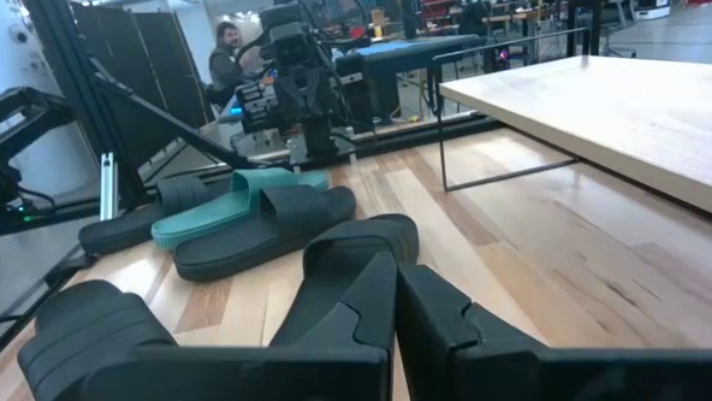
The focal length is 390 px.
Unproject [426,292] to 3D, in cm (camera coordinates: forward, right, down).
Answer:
(8.0, 1.4, 1.9)

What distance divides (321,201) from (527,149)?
1.211ft

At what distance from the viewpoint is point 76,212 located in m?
0.733

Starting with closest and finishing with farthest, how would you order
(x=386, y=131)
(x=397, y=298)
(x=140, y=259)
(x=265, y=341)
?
(x=397, y=298)
(x=265, y=341)
(x=140, y=259)
(x=386, y=131)

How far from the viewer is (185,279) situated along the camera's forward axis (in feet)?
1.505

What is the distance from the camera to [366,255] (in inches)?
13.58

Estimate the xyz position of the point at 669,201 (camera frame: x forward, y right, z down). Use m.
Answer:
(0.428, 0.348, 0.001)

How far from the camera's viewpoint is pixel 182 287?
17.54 inches

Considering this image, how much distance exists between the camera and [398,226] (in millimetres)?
389

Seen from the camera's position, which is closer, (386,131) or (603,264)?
(603,264)

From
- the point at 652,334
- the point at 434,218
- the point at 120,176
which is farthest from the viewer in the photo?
the point at 120,176

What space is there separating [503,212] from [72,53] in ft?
2.276

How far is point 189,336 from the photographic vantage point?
364mm

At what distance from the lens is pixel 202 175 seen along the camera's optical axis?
0.764 metres

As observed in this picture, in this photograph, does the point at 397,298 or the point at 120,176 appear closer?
the point at 397,298

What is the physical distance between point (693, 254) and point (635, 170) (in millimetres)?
216

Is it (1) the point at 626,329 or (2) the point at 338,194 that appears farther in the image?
(2) the point at 338,194

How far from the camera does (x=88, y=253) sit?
1.807ft

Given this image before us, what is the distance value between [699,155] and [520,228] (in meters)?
0.248

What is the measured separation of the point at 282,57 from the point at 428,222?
30.2 cm

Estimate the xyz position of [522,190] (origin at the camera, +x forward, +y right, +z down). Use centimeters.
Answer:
(51.3, 22.0, -1.3)

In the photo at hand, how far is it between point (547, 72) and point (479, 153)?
0.238 m

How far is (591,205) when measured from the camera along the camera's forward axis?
17.62 inches
